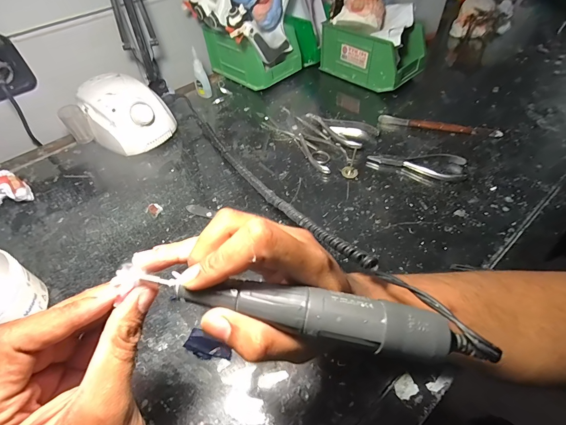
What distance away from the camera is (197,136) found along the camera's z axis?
50.9 centimetres

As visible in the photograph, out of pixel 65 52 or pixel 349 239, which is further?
pixel 65 52

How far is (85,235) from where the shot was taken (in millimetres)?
380

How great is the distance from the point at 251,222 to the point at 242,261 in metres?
0.02

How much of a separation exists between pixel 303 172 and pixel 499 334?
287 mm

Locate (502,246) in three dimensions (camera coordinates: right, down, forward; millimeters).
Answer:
(240, 38, 344)

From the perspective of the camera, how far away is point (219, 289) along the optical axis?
6.51 inches

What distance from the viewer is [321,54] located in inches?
24.00

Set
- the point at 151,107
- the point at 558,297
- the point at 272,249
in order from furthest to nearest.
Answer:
the point at 151,107 > the point at 558,297 > the point at 272,249

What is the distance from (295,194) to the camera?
1.352 feet

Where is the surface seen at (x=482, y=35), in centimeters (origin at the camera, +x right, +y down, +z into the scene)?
(42.6, -37.6, 67.4)

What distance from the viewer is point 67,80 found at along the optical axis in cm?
50.5

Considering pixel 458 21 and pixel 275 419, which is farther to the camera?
pixel 458 21

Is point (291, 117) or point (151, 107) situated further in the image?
point (291, 117)

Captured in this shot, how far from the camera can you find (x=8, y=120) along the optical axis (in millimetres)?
479

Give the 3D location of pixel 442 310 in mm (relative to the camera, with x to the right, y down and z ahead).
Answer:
(87, 53, 169)

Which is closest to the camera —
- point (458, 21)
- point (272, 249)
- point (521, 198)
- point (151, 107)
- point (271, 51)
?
point (272, 249)

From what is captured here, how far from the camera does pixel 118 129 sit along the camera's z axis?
445 mm

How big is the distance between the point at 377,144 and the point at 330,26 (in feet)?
0.84

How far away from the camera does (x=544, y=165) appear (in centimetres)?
41.8

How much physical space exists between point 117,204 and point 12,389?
31.2 centimetres

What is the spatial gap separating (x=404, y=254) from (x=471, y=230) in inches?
3.46

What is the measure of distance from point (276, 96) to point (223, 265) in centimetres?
49.2
